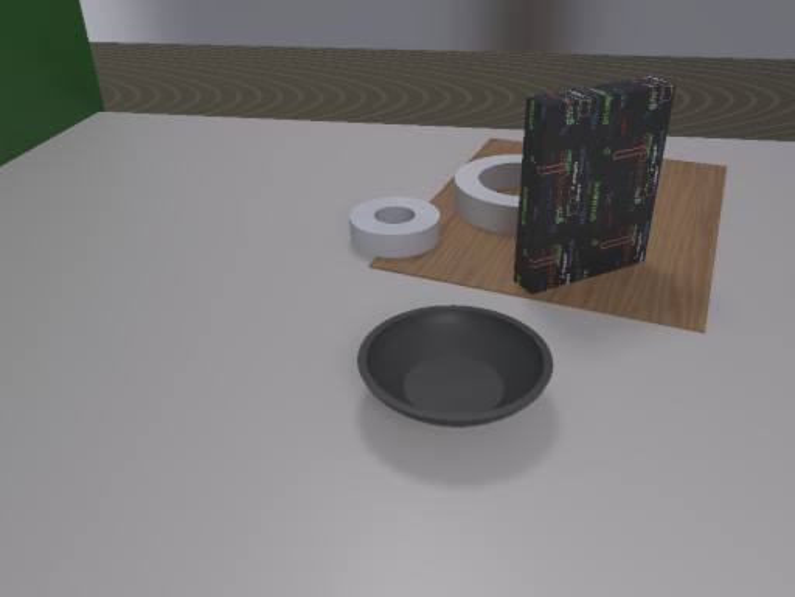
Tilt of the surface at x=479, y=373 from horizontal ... 0 deg
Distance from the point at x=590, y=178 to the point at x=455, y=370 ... 15.8 centimeters
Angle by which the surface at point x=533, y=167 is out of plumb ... 0 deg
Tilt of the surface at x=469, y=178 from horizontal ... 1 deg
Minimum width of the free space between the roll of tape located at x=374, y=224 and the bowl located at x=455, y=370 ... 11.1 centimeters
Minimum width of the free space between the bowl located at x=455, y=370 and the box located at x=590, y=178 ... 6.6 centimeters
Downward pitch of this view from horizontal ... 31 deg
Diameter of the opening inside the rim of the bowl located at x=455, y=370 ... 9.5 centimeters
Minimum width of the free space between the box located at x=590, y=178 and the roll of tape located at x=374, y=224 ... 7.5 centimeters
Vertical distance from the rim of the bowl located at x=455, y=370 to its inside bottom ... 2.0 centimeters
